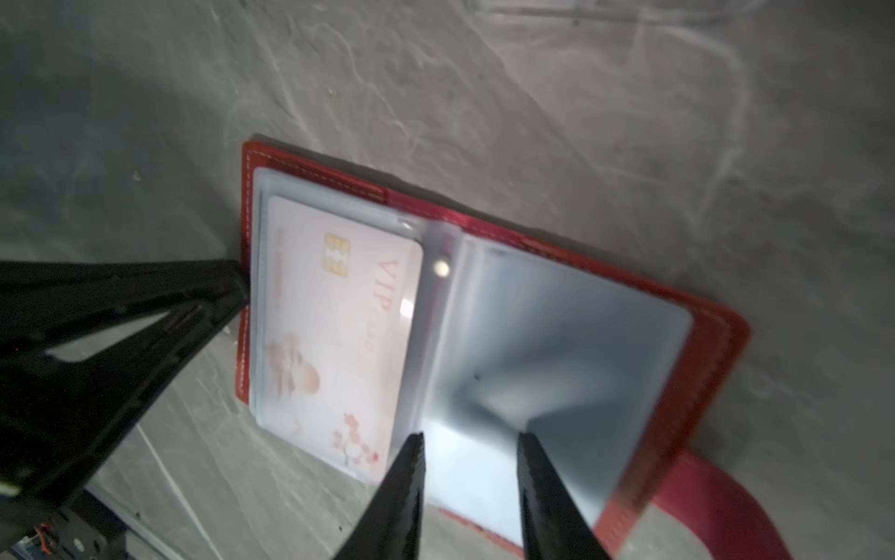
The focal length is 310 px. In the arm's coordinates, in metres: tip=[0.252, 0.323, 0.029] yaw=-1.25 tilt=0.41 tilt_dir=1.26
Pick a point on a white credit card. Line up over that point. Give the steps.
White credit card: pixel (340, 276)
Where the gripper would land: (475, 423)
Gap right in the image ≈ -0.048 m
Gap up in the image ≈ 0.045 m
Image right, in the arm's axes = (cos(yaw), sin(yaw)) = (cos(-1.25), sin(-1.25)) = (0.315, -0.949)
Image up, in the arm's axes = (-sin(yaw), cos(yaw)) = (0.949, 0.315)
Move = gap right × image right + gap up × image up = -0.048 × (0.315, -0.949) + 0.045 × (0.949, 0.315) = (0.028, 0.060) m
Target = tip + move = (0.252, 0.323) + (0.028, 0.060) = (0.280, 0.383) m
Distance to move = √(0.028² + 0.060²) = 0.066 m
Lined up before moving (within 0.02 m)? 0.066 ≥ 0.02, so no
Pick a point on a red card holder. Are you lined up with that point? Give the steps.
Red card holder: pixel (719, 333)
Where the gripper would land: (475, 423)
Gap right in the image ≈ 0.063 m
Gap up in the image ≈ 0.038 m
Image right, in the arm's axes = (cos(yaw), sin(yaw)) = (cos(-1.25), sin(-1.25)) = (0.315, -0.949)
Image up, in the arm's axes = (-sin(yaw), cos(yaw)) = (0.949, 0.315)
Move = gap right × image right + gap up × image up = 0.063 × (0.315, -0.949) + 0.038 × (0.949, 0.315) = (0.056, -0.048) m
Target = tip + move = (0.252, 0.323) + (0.056, -0.048) = (0.308, 0.275) m
Distance to move = √(0.056² + (-0.048)²) = 0.074 m
Lined up (within 0.02 m)? 0.074 ≥ 0.02, so no
